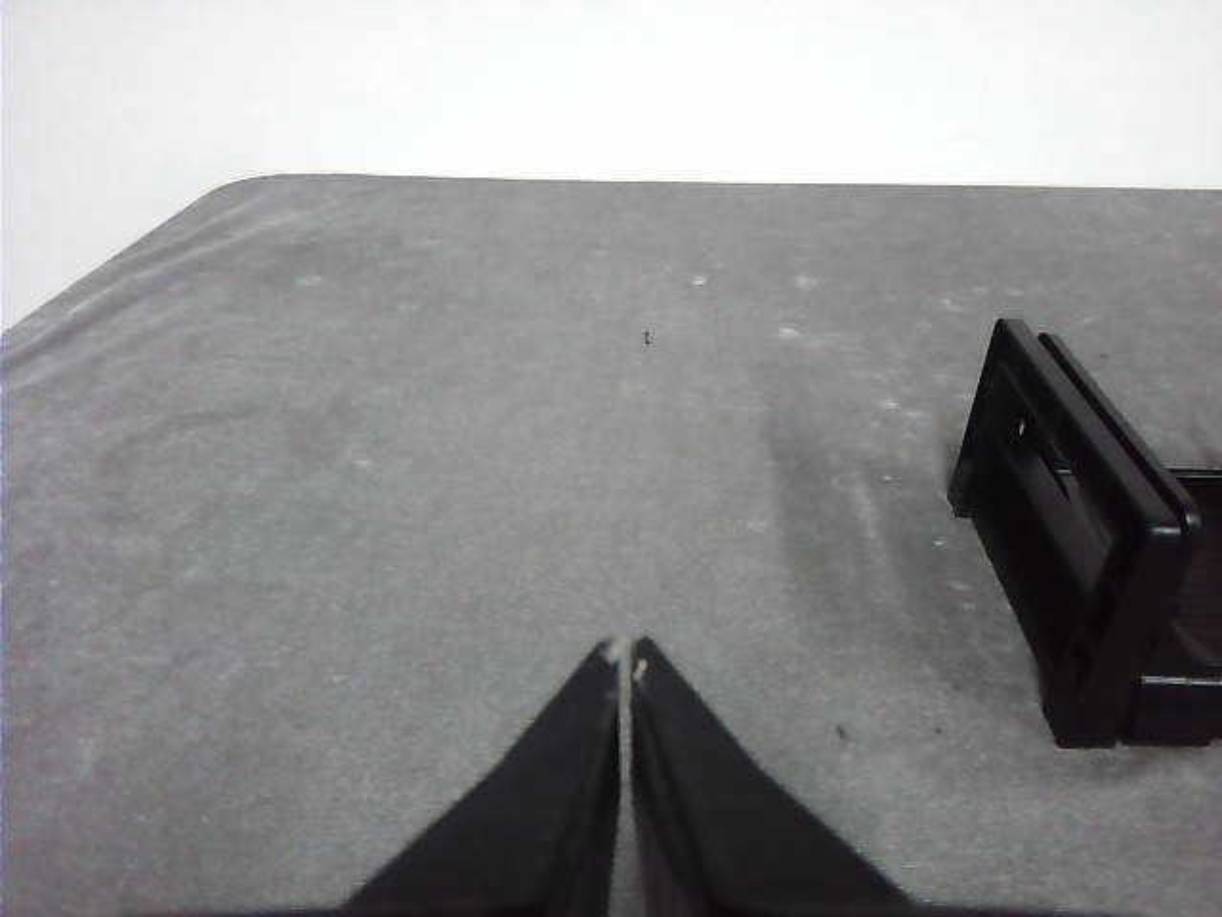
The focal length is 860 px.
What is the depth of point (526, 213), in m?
0.641
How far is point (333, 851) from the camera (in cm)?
22.5
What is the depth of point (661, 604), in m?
0.299
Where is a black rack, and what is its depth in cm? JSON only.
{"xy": [1100, 539], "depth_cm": 24.4}
